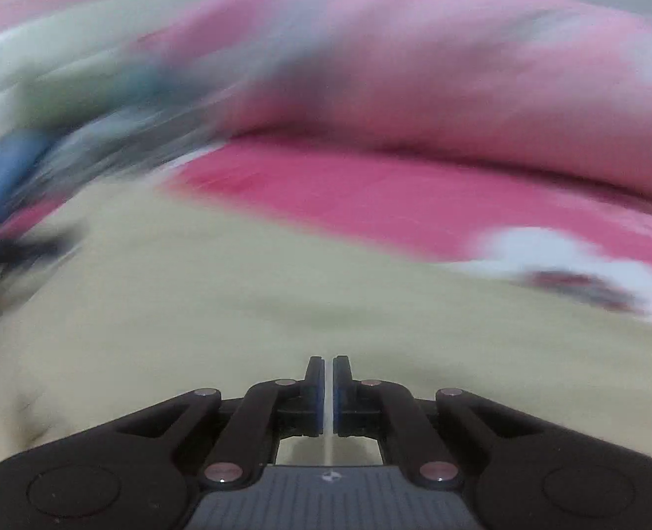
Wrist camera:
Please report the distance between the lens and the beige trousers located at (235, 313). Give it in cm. 25.6
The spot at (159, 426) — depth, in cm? 7.2
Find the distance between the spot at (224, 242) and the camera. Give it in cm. 31.6
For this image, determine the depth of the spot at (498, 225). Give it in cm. 32.8
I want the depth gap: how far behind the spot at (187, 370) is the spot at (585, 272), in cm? 5.1
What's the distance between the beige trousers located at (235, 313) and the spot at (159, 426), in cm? 18.6
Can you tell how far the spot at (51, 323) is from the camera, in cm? 23.9
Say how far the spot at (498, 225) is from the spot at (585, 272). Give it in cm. 9.7
